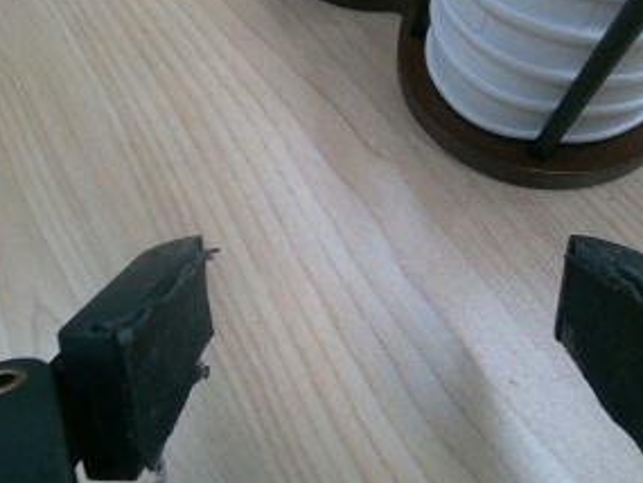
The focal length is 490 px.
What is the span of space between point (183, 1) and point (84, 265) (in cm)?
12.5

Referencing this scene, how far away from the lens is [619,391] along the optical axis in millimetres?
78

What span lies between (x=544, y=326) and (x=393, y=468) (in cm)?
6.2

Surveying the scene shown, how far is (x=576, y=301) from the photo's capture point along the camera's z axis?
0.09 metres

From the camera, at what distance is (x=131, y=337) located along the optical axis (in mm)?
66

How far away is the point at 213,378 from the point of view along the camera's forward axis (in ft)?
0.51

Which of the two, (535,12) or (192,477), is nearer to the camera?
(535,12)

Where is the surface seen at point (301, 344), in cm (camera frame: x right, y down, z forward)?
(-0.6, 3.2, 15.5)

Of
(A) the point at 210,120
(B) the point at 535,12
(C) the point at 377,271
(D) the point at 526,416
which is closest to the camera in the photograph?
(B) the point at 535,12

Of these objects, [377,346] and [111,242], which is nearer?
[377,346]

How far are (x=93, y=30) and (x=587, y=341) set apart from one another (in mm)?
227

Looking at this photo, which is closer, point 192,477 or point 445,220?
point 192,477

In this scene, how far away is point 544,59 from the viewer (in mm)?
126

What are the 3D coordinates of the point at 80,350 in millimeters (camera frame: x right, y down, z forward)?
(-31, 14, 65)

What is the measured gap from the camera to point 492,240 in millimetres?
160

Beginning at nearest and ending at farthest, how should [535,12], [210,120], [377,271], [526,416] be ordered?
[535,12], [526,416], [377,271], [210,120]

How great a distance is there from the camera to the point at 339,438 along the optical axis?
0.14m

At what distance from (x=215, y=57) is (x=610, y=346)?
0.592 feet

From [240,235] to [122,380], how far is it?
10.9 cm

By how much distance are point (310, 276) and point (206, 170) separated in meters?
0.06

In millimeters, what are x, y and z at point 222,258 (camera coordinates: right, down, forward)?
(-34, 6, 169)

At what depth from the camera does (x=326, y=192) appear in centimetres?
17.4

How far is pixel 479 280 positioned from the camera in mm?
156
